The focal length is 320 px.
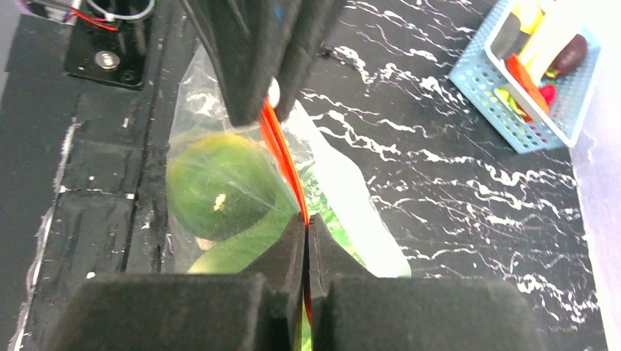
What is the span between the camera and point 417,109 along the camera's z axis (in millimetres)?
485

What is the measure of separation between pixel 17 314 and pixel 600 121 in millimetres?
874

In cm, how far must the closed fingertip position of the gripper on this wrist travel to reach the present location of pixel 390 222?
29.1

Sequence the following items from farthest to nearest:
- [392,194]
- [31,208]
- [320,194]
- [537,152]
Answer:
[537,152], [392,194], [31,208], [320,194]

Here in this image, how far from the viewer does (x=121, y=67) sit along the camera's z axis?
1.084ft

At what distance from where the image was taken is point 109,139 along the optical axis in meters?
0.31

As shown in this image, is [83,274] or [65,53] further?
[65,53]

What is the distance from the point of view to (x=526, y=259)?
1.649ft

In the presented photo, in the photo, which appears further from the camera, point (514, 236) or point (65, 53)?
point (514, 236)

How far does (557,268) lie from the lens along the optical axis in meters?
0.53

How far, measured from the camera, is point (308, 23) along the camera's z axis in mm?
108

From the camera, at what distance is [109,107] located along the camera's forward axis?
319 mm

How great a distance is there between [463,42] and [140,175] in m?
0.57

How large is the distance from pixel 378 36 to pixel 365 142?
0.601 ft

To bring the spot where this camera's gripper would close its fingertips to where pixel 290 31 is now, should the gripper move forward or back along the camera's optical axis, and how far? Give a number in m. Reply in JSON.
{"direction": "back", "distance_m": 0.045}

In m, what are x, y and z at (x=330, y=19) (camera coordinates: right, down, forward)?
(0.007, -0.056, 0.112)

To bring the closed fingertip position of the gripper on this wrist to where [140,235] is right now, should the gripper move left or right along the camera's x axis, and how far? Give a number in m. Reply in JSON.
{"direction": "left", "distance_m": 0.164}

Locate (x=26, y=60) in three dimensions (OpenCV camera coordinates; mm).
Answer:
(-270, -113, 299)

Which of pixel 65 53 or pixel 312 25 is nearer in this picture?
pixel 312 25

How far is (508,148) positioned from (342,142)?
0.33 metres

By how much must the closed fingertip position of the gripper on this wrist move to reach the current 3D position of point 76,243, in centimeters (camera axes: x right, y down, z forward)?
(-20.9, 4.0, 13.4)

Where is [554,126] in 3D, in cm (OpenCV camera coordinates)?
(36.5, -7.8, 47.0)

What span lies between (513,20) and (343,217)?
0.60m

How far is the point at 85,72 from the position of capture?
316mm

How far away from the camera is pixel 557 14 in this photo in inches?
22.05

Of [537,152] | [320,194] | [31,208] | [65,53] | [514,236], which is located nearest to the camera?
[320,194]

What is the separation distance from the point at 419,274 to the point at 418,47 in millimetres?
358
